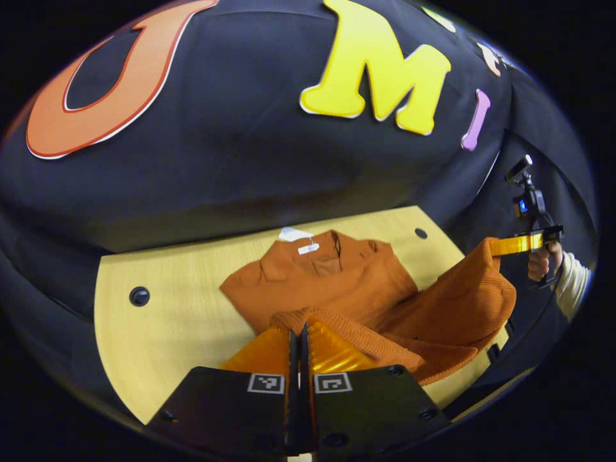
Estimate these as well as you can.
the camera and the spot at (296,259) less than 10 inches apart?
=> No
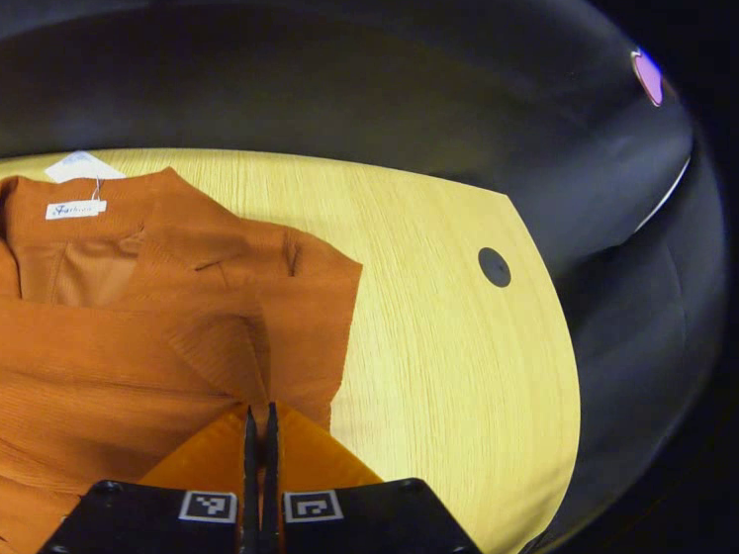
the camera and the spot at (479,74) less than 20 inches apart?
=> Yes
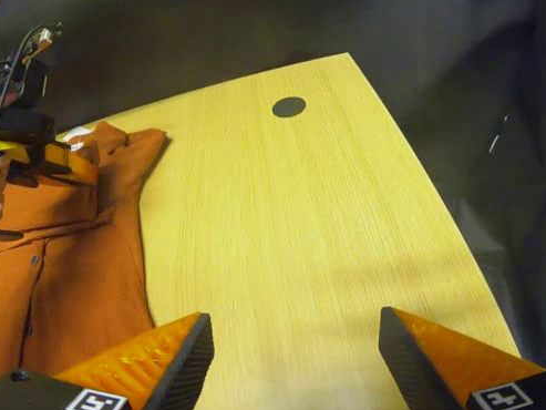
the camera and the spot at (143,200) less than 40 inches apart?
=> Yes
